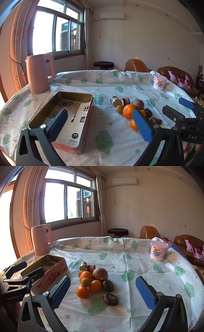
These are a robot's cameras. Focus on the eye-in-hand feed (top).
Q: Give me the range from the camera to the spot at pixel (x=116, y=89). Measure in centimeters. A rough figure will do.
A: 41 cm, roughly.
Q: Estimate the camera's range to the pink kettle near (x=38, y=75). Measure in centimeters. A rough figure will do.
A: Somewhere near 32 cm.
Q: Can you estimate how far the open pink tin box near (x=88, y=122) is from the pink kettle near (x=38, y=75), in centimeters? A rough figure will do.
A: Best guess: 36 cm.
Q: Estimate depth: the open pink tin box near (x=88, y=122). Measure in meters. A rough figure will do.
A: I'd estimate 0.19 m.
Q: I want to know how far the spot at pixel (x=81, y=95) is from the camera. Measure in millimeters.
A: Somewhere near 286 mm.
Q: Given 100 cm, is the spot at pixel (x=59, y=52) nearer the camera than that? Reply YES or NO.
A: NO
